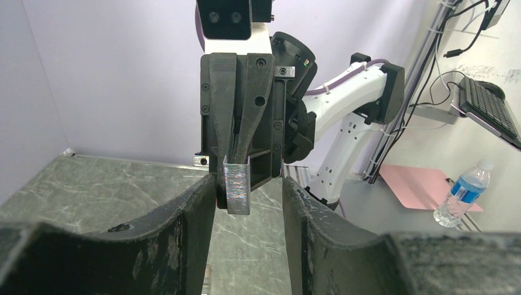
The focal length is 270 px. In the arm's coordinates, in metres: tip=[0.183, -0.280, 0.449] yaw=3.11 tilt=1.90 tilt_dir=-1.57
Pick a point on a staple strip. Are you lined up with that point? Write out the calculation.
Staple strip: pixel (236, 187)
Going straight down, the gripper lands at: (249, 180)
Offset right in the image: about -0.007 m
Offset up in the image: about -0.003 m
Image right, in the arm's axes = (cos(yaw), sin(yaw)) = (cos(3.11), sin(3.11)) = (-1.000, 0.032)
Image up, in the arm's axes = (-sin(yaw), cos(yaw)) = (-0.032, -1.000)
Move = offset right * image right + offset up * image up = -0.007 * (-1.000, 0.032) + (-0.003) * (-0.032, -1.000) = (0.007, 0.003) m
Goal = tip + move = (0.183, -0.280) + (0.007, 0.003) = (0.190, -0.277) m
Distance to move = sqrt(0.007^2 + 0.003^2) = 0.008 m
Lined up (within 0.02 m)? 0.008 < 0.02, so yes
